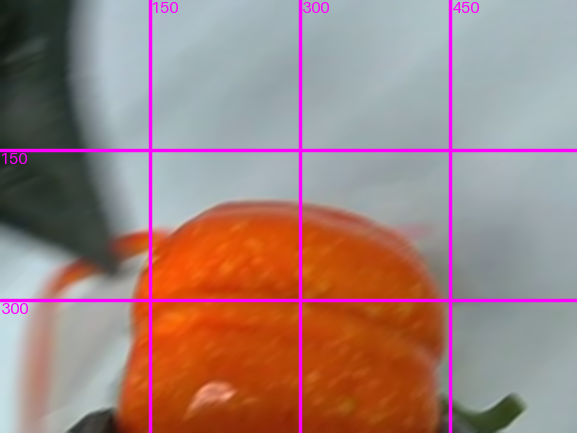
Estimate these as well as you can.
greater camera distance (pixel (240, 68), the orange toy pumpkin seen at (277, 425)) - Pixel (240, 68)
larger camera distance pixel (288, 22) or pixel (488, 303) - Pixel (288, 22)
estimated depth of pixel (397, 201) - 0.534 metres
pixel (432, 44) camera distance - 0.571 metres
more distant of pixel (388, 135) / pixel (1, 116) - Pixel (388, 135)
